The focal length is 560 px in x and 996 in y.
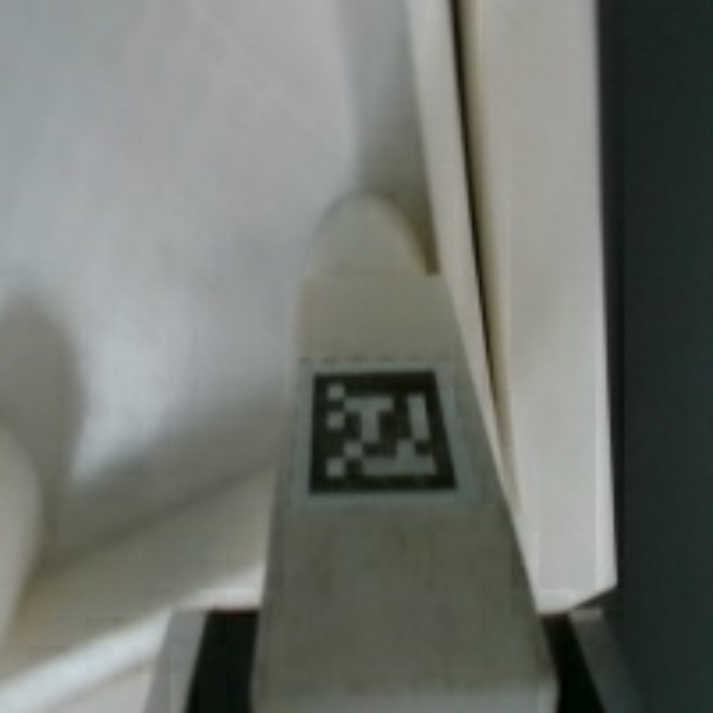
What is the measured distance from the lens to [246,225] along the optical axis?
138 millimetres

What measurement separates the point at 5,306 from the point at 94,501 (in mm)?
37

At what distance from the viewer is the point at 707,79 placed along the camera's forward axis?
0.132 metres

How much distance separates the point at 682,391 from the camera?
152 millimetres

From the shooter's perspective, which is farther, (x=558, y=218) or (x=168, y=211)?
(x=168, y=211)

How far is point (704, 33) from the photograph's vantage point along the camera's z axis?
12.9 cm

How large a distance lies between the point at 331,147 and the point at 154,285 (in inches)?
1.96

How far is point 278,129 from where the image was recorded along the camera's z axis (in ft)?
0.434

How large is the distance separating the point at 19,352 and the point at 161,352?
1.48 inches

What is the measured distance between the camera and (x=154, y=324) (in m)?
0.145

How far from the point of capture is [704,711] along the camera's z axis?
18.1 cm

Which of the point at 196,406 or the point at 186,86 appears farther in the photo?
the point at 196,406

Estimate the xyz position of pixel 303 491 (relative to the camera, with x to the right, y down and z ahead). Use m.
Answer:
(-0.007, 0.010, 0.077)

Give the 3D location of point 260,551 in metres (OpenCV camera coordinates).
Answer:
(-0.023, 0.027, 0.135)

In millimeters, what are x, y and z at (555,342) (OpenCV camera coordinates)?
(41, -2, 117)

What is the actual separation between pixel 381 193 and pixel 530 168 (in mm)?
39

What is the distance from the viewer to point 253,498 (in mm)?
148

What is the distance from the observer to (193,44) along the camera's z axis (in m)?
0.128

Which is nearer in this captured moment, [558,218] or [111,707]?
[558,218]

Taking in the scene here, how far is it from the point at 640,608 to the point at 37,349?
0.176m

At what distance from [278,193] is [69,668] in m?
0.086
